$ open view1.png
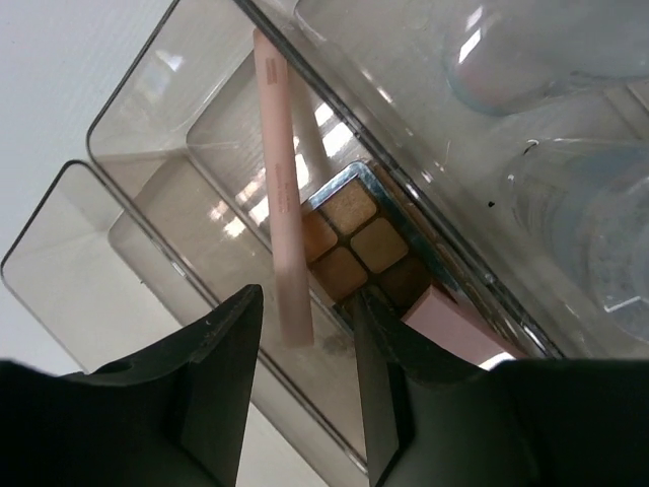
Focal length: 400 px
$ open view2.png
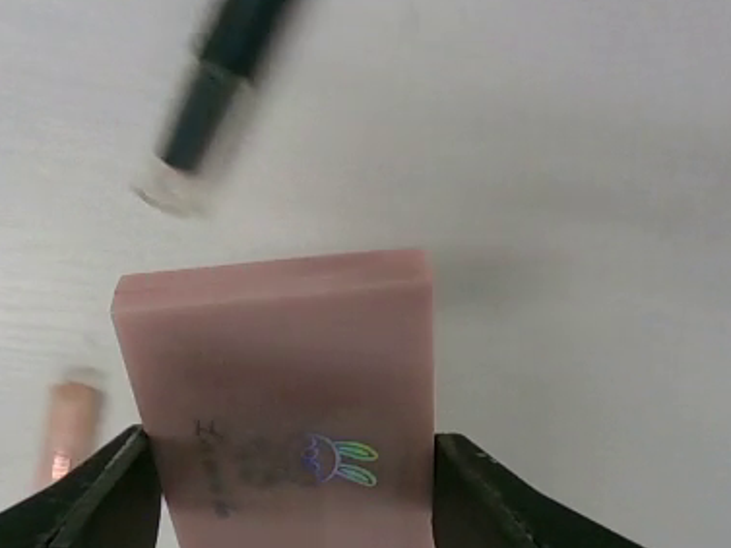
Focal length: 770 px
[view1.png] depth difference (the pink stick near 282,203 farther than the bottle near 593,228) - 2.3 inches.
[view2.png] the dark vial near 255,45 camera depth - 6.8 inches.
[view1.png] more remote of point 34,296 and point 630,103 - Point 34,296.
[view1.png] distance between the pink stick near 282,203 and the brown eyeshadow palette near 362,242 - 1.6 inches.
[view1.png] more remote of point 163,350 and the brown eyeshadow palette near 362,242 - The brown eyeshadow palette near 362,242.
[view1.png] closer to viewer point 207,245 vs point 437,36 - Point 437,36.
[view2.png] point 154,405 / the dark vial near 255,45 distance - 3.4 inches.
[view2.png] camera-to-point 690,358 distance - 8.8 inches.
